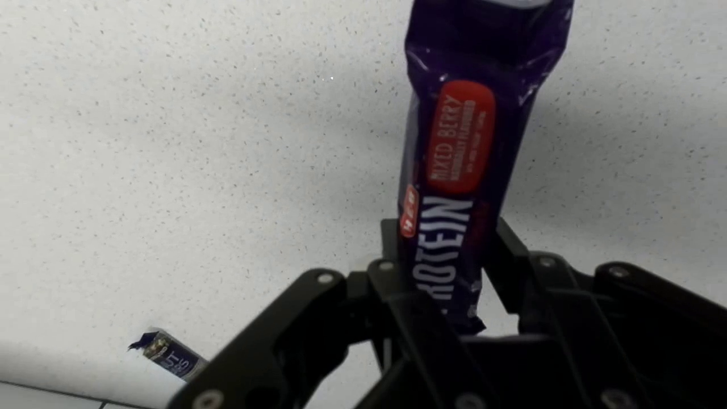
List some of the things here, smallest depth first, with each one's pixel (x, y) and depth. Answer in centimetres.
1. dark blue snack bar: [477, 69]; 11.1 cm
2. dark blue snack bar: [158, 346]; 47.4 cm

